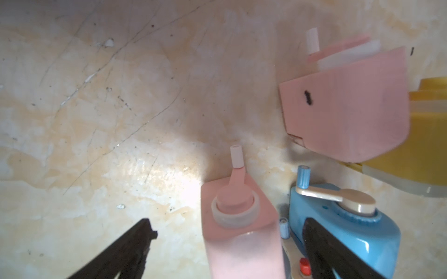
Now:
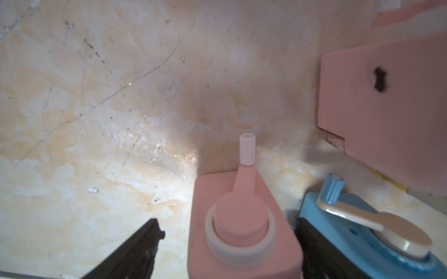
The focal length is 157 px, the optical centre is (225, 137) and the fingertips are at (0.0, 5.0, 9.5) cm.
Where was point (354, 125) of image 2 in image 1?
[305, 128]
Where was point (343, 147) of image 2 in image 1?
[304, 144]
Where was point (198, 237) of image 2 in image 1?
[207, 218]
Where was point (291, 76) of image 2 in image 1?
[261, 100]
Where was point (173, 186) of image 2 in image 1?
[184, 195]
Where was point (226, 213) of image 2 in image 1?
[224, 195]
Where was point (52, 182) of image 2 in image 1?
[90, 203]
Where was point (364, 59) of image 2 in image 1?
[299, 86]
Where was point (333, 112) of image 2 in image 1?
[293, 121]
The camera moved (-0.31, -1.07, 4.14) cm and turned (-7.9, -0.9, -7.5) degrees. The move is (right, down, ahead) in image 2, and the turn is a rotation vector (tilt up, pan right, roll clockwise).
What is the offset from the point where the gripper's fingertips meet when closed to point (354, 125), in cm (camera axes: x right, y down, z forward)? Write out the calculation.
Match in image 1: (305, 128)
Lens distortion: small
With the camera's turn undone = (305, 128) rotated by (7.9, 0.9, 7.5) degrees = (311, 117)
Disparity in x = 311 - 354 = -43 px
Pixels from centre = 311 - 225 = 86 px
Depth = (focal length * move right - pixels from centre * move ahead) / disparity = (157 * (-0.31) - 86 * 4.14) / (-43) = (-48.67 - 356.04) / (-43) = -404.71 / (-43) = 9.4 cm
Right of the camera = (x - centre x) * depth / focal length = (354 - 225) * 9.4 / 157 = 7.7 cm
Down from the camera = (y - centre y) * depth / focal length = (125 - 137) * 9.4 / 157 = -0.7 cm
From the fingertips = (right, down, depth) - fingertips = (7.7, -0.7, 9.4) - (0.0, 5.0, 9.5) = (7.7, -5.7, -0.1) cm
Between the fingers? no
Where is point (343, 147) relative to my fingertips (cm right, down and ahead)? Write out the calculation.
Match in image 1: (304, 144)
Lens distortion: small
With the camera's turn undone = (304, 144) rotated by (7.9, 0.9, 7.5) degrees = (307, 133)
Disparity in x = 307 - 343 = -36 px
Pixels from centre = 307 - 225 = 82 px
Depth = (focal length * move right - pixels from centre * move ahead) / disparity = (157 * (-0.31) - 82 * 4.14) / (-36) = (-48.67 - 339.48) / (-36) = -388.15 / (-36) = 10.8 cm
Right of the camera = (x - centre x) * depth / focal length = (343 - 225) * 10.8 / 157 = 8.1 cm
Down from the camera = (y - centre y) * depth / focal length = (147 - 137) * 10.8 / 157 = 0.7 cm
From the fingertips = (right, down, depth) - fingertips = (8.1, 0.7, 10.8) - (0.0, 5.0, 9.5) = (8.1, -4.3, 1.3) cm
Between the fingers? no
